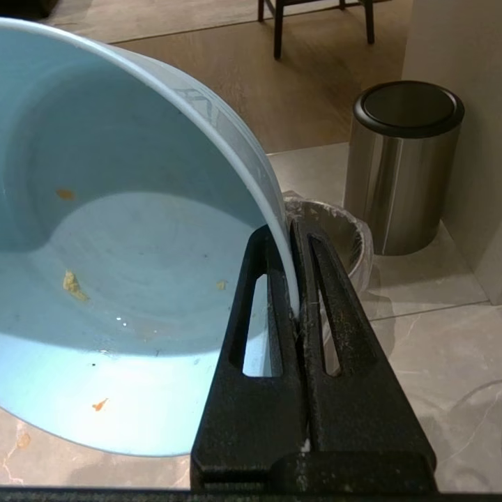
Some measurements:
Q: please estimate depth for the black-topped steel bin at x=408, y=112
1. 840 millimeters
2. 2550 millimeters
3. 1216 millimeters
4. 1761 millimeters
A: 1
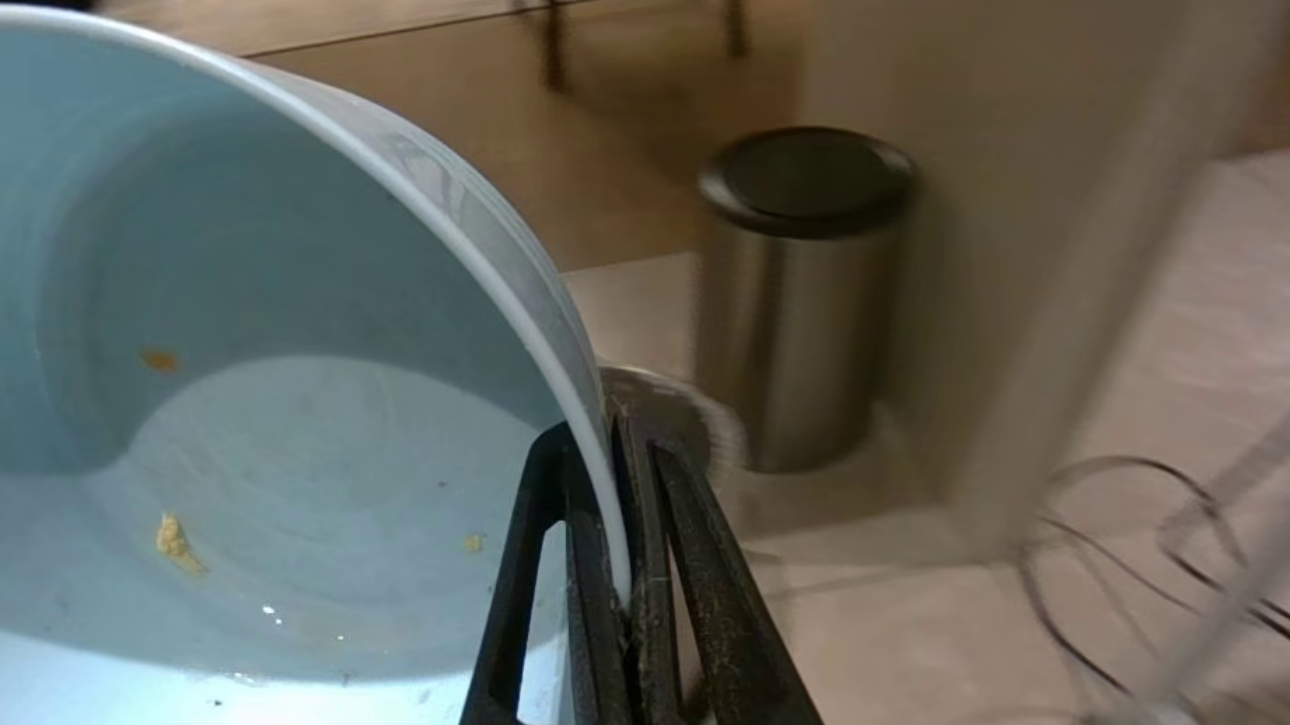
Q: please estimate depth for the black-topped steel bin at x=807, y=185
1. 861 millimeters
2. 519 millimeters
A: 1
